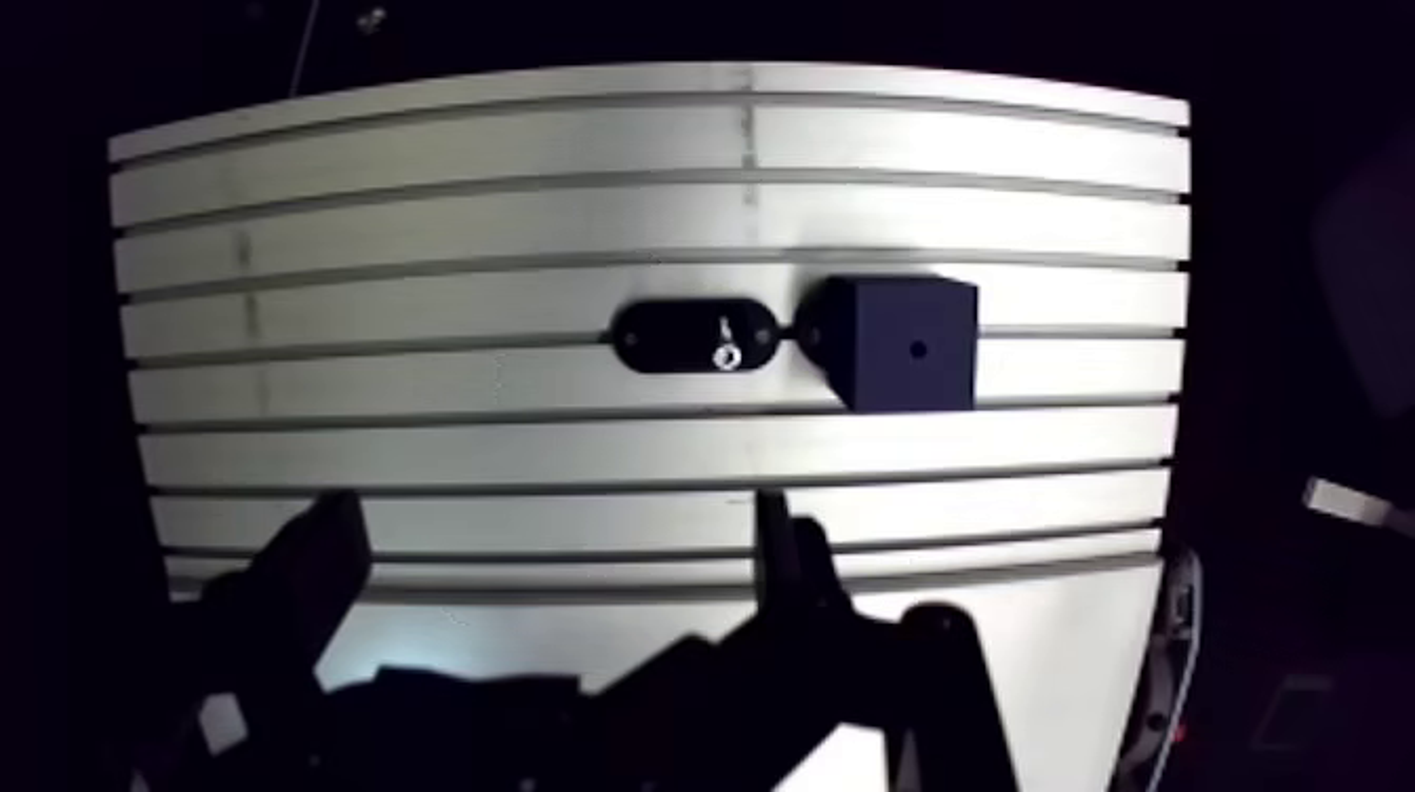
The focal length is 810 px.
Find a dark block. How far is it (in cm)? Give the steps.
Location: (887, 329)
Edge pixels: (887, 276), (887, 411)
Span in the image = 411 − 276 = 135 px
Real span ≈ 7.7 cm
Distance = focal length × real span / span in the image = 810 × 7.7 / 135 = 46.2 cm
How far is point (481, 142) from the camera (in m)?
0.477
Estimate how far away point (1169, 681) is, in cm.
57.0
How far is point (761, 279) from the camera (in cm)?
50.7
